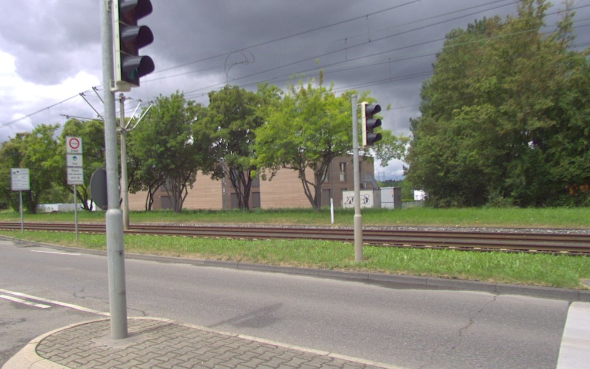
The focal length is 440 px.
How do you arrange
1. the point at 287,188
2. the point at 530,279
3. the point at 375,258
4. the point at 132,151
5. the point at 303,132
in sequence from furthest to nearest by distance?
the point at 287,188, the point at 132,151, the point at 303,132, the point at 375,258, the point at 530,279

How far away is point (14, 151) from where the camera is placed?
136 ft

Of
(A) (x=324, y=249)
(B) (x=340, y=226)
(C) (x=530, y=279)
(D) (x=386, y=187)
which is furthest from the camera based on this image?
(D) (x=386, y=187)

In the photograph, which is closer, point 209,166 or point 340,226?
point 340,226

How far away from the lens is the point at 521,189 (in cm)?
2762

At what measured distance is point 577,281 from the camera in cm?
669

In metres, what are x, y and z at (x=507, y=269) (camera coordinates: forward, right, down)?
(7.38, 3.36, 1.33)

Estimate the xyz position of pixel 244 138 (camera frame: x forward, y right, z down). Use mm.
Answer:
(27781, -3284, -2838)

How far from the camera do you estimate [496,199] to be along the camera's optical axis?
2843 cm

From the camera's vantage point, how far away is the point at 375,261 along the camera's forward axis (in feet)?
27.9

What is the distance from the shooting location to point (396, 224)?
19097 millimetres

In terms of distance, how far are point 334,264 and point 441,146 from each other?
22.5m

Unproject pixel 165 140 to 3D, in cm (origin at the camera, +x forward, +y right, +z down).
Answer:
(2799, -844, -283)

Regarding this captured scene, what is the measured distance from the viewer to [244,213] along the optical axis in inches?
1077

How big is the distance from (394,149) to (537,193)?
9.78 m

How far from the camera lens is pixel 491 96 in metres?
28.7

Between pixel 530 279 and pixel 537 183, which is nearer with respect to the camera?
pixel 530 279

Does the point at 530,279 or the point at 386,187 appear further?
the point at 386,187

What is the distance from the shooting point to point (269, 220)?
926 inches

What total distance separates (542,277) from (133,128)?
1023 inches

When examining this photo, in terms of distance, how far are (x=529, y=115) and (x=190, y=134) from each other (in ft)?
68.2

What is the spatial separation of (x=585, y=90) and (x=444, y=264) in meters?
23.7

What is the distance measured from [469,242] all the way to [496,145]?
18.2 metres
